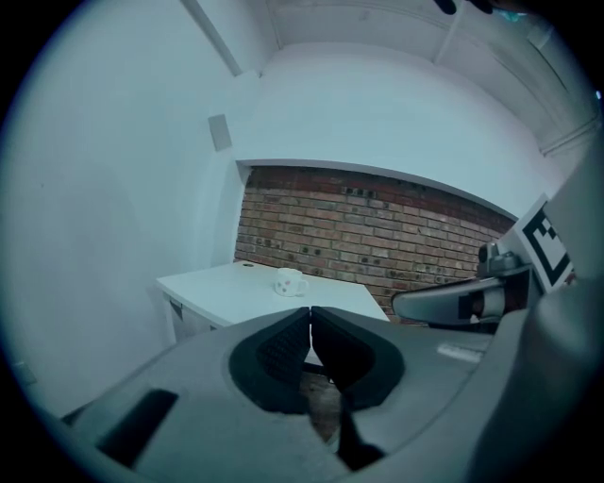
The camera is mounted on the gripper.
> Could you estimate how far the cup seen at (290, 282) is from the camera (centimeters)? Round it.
49
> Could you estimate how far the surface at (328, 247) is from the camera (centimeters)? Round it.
85
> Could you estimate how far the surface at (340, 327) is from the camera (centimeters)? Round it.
8
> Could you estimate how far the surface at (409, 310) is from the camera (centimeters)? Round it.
10
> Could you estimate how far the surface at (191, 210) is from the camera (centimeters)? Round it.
67
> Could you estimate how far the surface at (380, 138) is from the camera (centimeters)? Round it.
64
